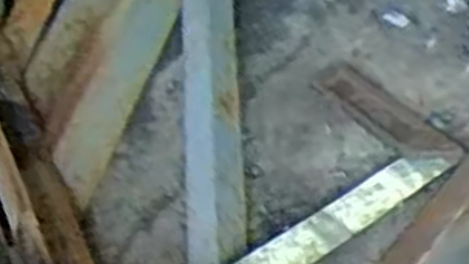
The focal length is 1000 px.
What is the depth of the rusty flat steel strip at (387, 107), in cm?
64.8
